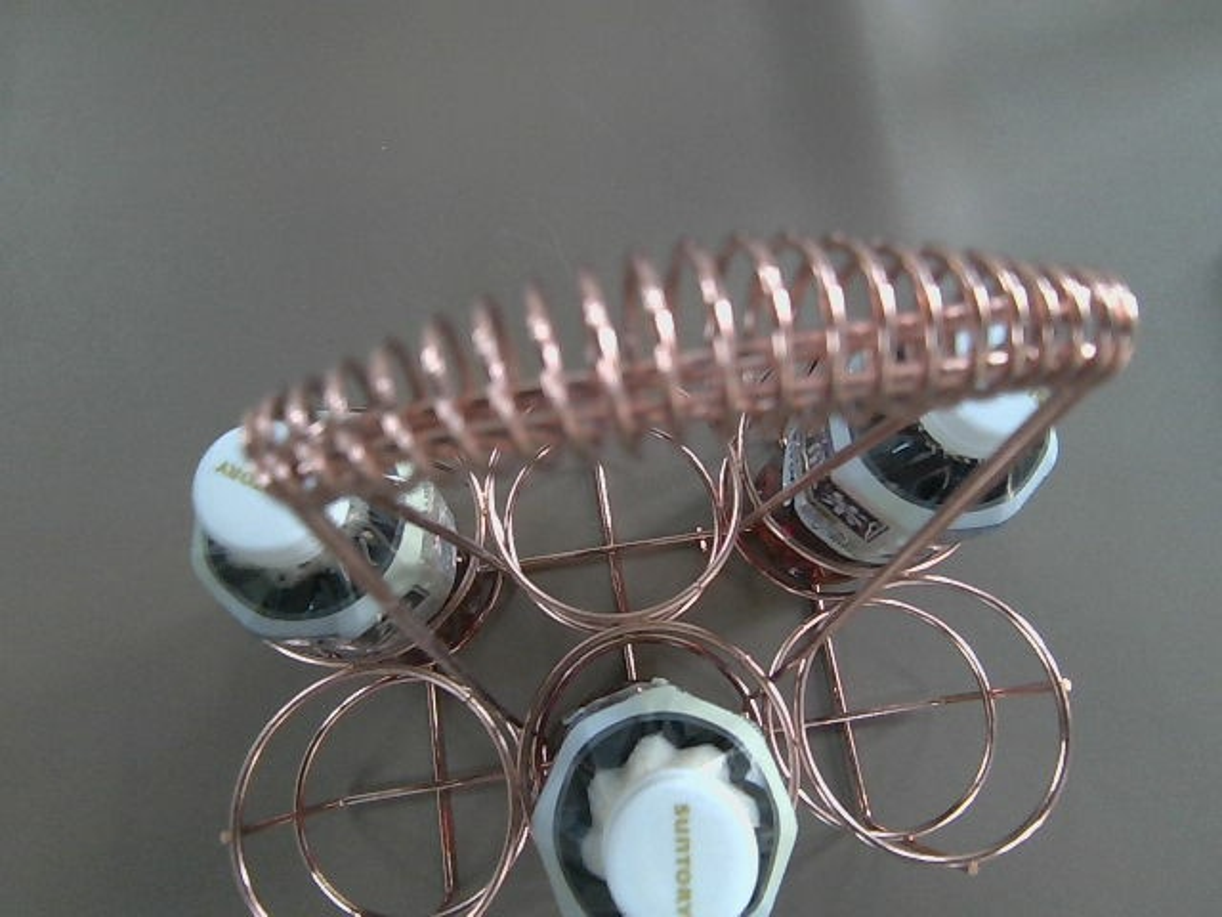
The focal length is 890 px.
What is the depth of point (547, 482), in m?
0.416
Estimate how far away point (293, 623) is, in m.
0.226
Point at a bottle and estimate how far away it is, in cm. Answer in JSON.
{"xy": [663, 812], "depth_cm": 18.7}
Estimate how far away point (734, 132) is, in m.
0.471
